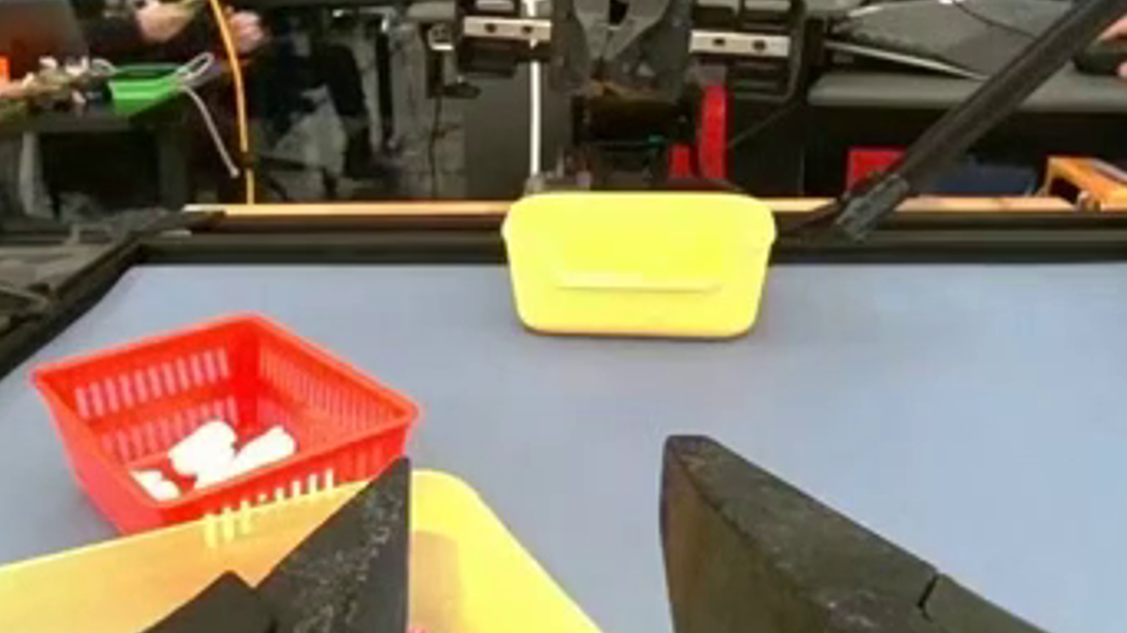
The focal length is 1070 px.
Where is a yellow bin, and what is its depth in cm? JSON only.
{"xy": [591, 235], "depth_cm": 66.9}
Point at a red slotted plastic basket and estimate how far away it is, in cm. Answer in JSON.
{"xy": [232, 367], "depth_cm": 52.6}
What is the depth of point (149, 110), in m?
2.13
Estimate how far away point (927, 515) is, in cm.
42.9
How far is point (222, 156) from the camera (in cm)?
238.7
